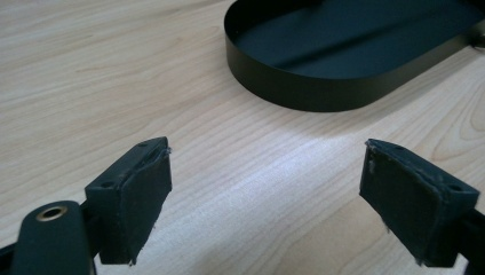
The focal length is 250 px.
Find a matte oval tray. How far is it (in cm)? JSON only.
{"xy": [321, 54], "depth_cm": 22.0}
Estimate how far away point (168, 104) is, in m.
0.186
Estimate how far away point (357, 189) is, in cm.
14.3
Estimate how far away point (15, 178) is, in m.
0.148
